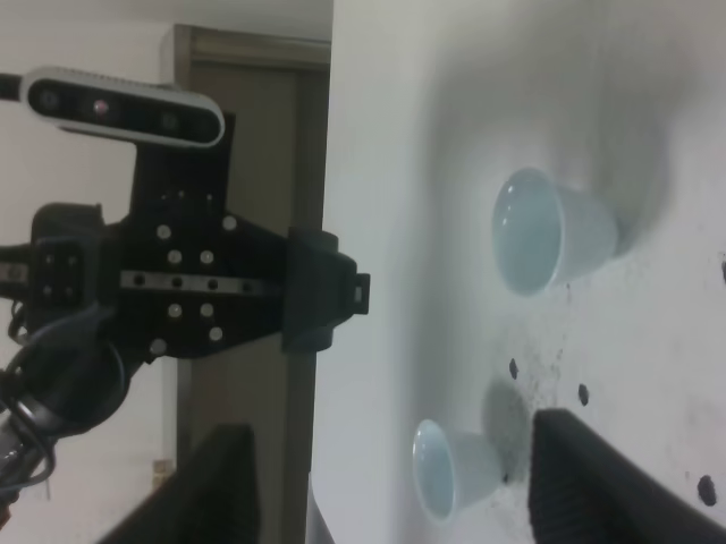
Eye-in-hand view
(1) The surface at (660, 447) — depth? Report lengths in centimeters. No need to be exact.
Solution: Maybe 28 centimeters.
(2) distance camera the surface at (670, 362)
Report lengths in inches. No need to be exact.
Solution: It's 11 inches away.
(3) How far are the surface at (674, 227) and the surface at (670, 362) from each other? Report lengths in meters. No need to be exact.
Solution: It's about 0.05 meters.
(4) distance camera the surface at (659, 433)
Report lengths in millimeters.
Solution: 284 millimeters from the camera.
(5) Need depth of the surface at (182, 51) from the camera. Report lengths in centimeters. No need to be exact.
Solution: It's 151 centimeters away.
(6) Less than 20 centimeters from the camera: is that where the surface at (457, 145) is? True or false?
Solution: False.
